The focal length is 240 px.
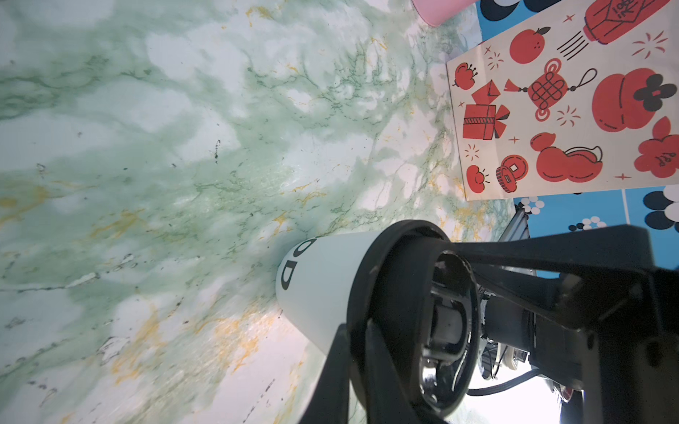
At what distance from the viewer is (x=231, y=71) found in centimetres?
17.2

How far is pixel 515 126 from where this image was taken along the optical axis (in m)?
0.30

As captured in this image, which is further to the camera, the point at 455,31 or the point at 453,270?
the point at 455,31

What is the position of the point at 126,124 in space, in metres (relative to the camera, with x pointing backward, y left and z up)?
(-0.140, 0.116, 0.045)

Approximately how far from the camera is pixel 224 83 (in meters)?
0.17

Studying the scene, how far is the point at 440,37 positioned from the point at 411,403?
1.404ft

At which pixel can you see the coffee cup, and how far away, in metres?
(317,292), 0.136 metres

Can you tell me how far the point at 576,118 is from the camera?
253mm

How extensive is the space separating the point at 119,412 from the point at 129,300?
0.05m

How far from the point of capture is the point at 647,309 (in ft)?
0.28

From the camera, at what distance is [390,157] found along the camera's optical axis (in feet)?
0.89

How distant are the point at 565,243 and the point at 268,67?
21.0cm

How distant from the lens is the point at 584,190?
26.6cm

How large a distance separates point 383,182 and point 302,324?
0.535ft

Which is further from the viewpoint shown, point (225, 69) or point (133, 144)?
point (225, 69)

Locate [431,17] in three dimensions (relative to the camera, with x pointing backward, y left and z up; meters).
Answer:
(-0.319, -0.129, 0.256)

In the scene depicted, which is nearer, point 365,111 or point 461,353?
point 461,353

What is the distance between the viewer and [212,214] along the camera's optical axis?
0.542 ft
